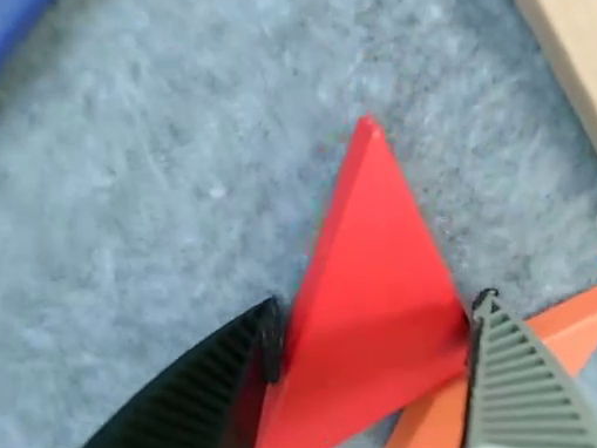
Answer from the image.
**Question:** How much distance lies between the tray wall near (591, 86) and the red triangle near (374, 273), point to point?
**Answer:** 5.2 cm

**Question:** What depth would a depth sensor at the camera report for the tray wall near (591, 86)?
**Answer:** 9.3 cm

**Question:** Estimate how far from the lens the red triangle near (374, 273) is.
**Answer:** 10.8 cm

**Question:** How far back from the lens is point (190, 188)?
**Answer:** 10.2 cm

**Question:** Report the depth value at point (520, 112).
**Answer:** 10.3 cm

